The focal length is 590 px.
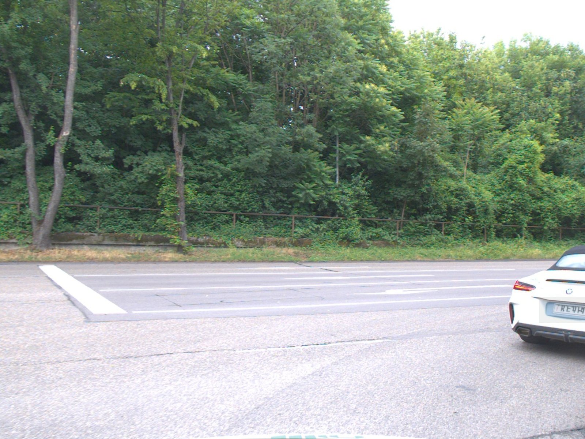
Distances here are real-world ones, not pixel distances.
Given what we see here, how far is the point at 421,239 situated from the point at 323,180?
5.47 m

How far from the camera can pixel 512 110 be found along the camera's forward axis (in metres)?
34.8

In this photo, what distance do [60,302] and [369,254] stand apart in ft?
48.7

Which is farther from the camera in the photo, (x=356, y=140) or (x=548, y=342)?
(x=356, y=140)

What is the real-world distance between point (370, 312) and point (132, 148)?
1812 centimetres

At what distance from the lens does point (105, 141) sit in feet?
69.7

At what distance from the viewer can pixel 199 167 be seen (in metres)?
22.1

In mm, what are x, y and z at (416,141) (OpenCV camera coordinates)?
(5075, -3033, 24173)

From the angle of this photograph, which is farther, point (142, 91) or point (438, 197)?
point (438, 197)

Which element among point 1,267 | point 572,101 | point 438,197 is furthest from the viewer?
point 572,101

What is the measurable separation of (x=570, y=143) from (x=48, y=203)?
27593 mm

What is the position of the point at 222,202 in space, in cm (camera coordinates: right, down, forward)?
(-264, -62, 2219)

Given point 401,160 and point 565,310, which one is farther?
point 401,160

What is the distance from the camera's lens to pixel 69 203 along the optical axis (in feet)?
65.8

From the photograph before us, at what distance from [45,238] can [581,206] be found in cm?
2480

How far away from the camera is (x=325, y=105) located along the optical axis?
2614 centimetres

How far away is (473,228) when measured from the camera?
28.5m

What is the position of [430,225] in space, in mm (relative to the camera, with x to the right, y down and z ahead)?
(6221, 258, 26694)

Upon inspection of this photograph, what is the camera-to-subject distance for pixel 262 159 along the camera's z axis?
22.1m

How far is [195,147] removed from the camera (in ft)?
73.5

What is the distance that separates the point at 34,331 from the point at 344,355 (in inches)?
159

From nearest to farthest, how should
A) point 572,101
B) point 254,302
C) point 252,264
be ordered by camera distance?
point 254,302, point 252,264, point 572,101

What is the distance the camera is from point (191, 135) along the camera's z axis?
23.1 m
